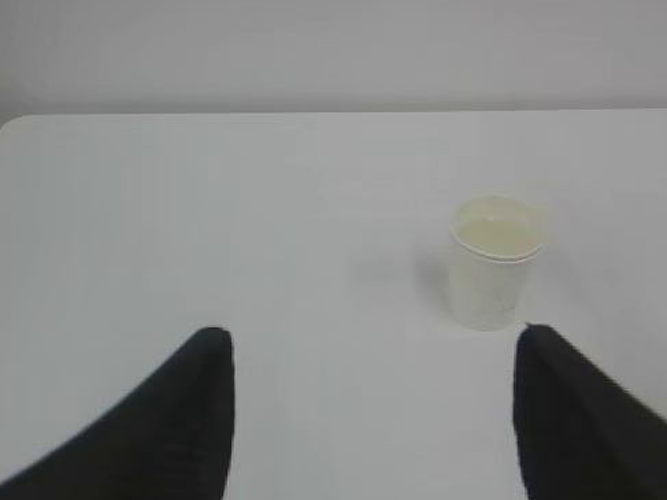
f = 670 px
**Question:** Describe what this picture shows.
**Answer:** A whitish cup-like object sits on a plain white table, with two dark gripper fingers at the bottom of the view.

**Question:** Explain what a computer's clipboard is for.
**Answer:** It temporarily holds copied or cut data so that it can be pasted elsewhere.

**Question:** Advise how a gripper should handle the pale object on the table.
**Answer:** Grip its sides gently

**Question:** Where along the depth axis is the paper cup at (492, 260), counting from the camera in centimeters? Number only.
**Answer:** 46.0

**Question:** How far is point (265, 374) from me, looking through this camera in centimeters? Number only.
**Answer:** 48.0

**Question:** Is the distance from the camera to point (525, 195) greater than the distance to point (508, 306)?
**Answer:** Yes

**Question:** How far does point (114, 52) lie from the point of view of this shot in centimeters? Number only.
**Answer:** 70.2

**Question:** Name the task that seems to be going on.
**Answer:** Possibly reaching to pick up a cup

